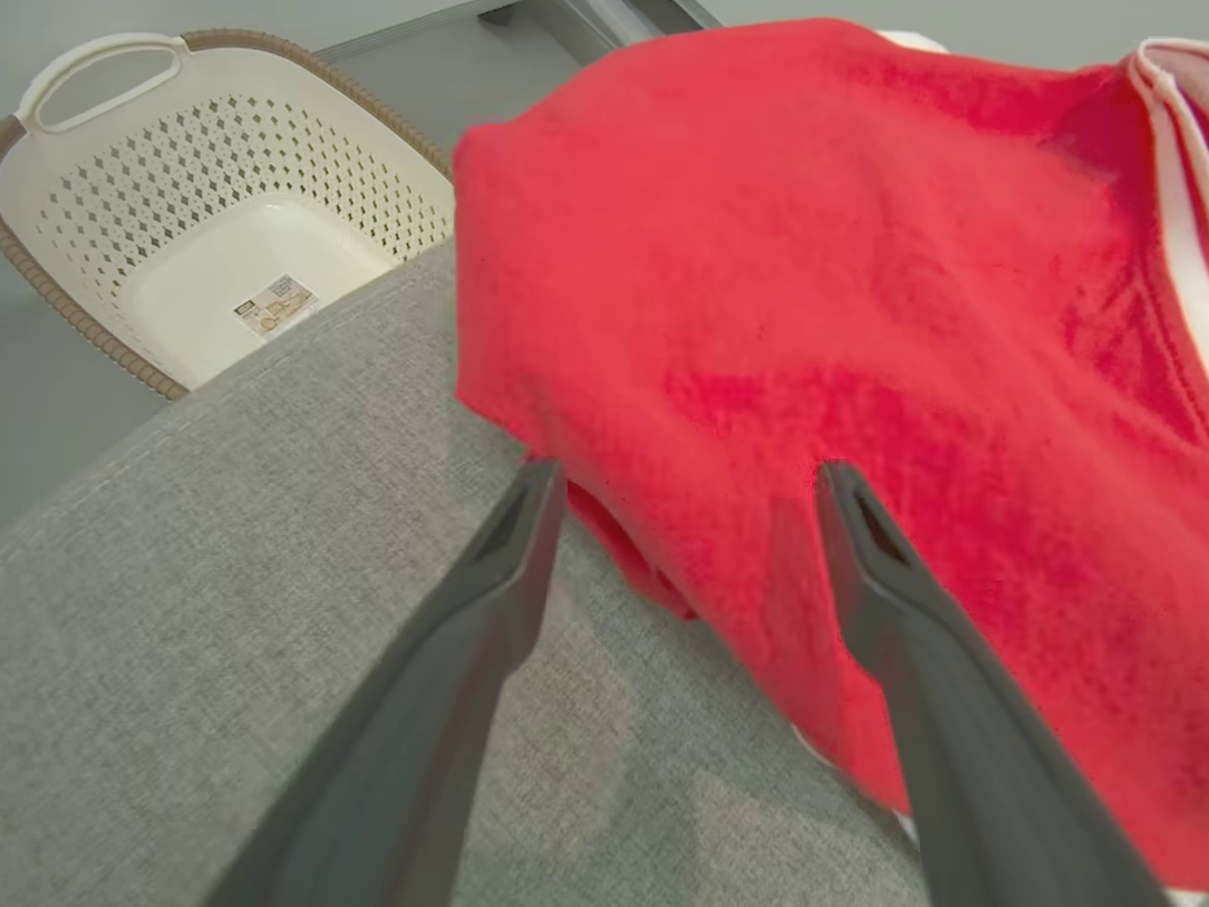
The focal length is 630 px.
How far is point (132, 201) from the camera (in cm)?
44.6
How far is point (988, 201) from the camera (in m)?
0.17
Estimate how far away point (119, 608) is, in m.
0.15
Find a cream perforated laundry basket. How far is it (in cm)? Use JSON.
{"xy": [231, 167], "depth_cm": 49.7}
